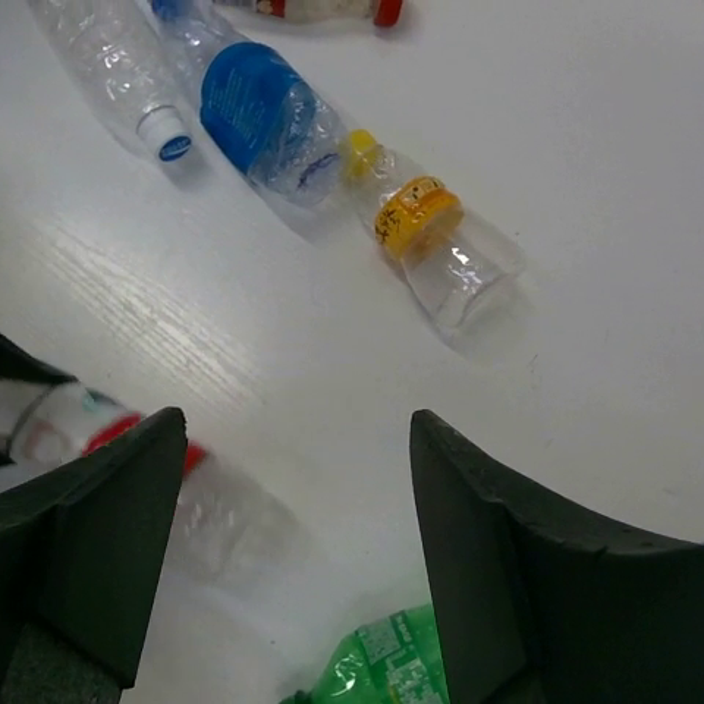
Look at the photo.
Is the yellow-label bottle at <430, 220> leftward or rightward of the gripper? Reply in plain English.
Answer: Compared with the jaws, the yellow-label bottle at <430, 220> is off to the right.
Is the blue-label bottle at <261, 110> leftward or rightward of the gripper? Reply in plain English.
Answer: Compared with the jaws, the blue-label bottle at <261, 110> is off to the left.
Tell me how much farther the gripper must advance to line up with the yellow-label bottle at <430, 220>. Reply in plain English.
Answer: The forward offset of the yellow-label bottle at <430, 220> from the gripper's fingertips along the gripper's axis is 20.7 centimetres.
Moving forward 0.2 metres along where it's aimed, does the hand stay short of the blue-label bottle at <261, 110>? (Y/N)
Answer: Y.
